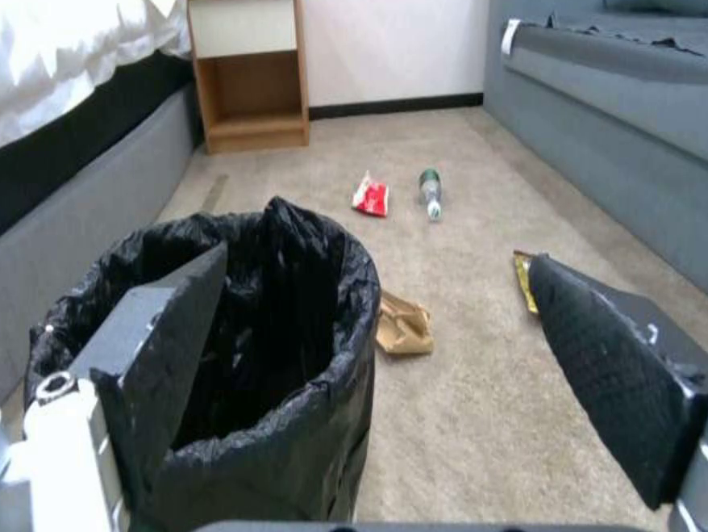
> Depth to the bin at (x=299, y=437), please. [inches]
8.5 in.
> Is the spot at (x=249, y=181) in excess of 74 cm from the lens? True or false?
True.
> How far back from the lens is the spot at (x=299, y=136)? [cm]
156.8 cm.
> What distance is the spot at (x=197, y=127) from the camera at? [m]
1.620 m.
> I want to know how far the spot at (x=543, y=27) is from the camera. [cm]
124.9 cm.
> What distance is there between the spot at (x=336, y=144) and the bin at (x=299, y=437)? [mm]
1425 mm.
